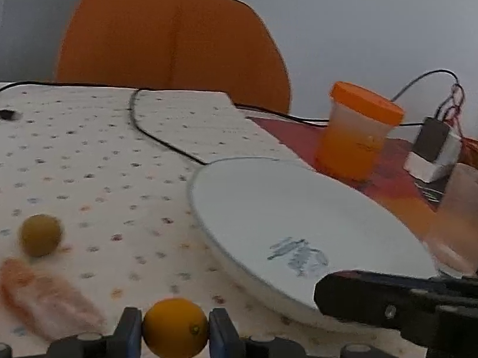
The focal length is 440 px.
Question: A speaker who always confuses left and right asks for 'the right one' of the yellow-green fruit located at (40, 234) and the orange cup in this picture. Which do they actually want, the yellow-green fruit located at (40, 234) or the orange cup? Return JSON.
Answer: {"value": "the yellow-green fruit"}

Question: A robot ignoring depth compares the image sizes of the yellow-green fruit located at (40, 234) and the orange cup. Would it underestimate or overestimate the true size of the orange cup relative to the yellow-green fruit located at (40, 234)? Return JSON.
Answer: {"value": "underestimate"}

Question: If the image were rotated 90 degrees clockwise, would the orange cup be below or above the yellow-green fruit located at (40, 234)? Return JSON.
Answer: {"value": "below"}

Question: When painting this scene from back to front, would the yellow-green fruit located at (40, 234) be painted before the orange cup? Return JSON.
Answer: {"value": "no"}

